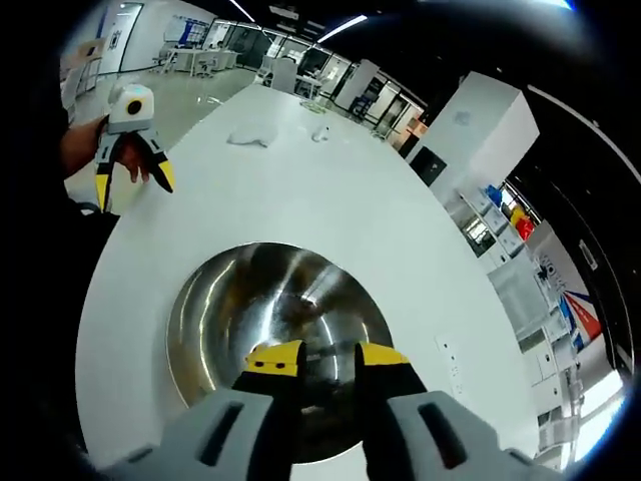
Of the two, the surface at [168, 249] and the surface at [485, 139], the one nearest the camera is the surface at [168, 249].
The distance between the lens and the surface at [283, 103] is 99 cm.
distance from the surface at [485, 139] to the surface at [507, 208] is roughly 92 cm
